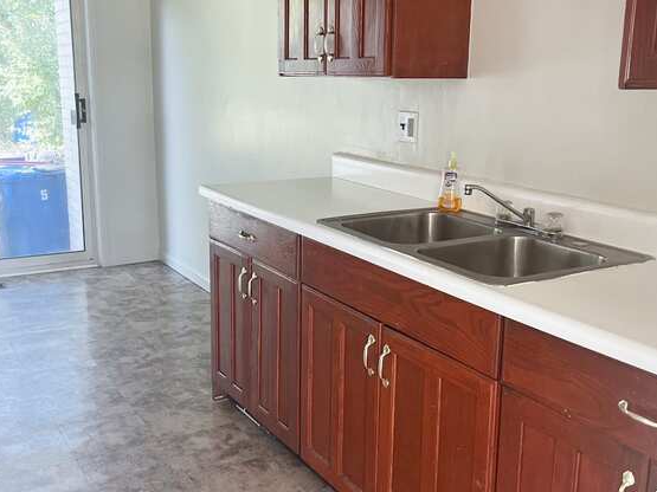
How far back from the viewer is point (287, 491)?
97.5 inches

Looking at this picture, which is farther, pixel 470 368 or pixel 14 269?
pixel 14 269

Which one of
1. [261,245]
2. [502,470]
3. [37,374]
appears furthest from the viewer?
[37,374]

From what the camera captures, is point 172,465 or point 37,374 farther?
point 37,374

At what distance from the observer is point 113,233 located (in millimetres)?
5245

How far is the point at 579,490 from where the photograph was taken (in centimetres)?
147

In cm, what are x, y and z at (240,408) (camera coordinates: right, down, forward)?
(-36, 66, 301)

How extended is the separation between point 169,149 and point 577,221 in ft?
11.5

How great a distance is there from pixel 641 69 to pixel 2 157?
14.6 ft

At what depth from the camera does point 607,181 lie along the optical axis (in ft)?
6.83

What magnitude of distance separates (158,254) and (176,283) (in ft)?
2.16

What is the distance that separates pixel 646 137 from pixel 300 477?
1555 mm

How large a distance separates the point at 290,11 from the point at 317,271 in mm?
1103

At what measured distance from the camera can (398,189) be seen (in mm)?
2799

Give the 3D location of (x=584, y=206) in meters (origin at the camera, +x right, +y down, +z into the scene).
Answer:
(0.72, -0.11, 2.08)

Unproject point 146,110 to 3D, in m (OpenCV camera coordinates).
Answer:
(-1.28, -0.95, 5.20)

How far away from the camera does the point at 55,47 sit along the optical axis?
197 inches

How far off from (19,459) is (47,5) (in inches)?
133

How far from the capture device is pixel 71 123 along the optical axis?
511cm

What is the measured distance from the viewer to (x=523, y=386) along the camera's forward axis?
61.5 inches

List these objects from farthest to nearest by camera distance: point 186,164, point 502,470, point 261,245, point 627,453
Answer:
point 186,164 > point 261,245 > point 502,470 > point 627,453

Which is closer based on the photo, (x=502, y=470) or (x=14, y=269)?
(x=502, y=470)

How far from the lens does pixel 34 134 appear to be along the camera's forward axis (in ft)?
16.5
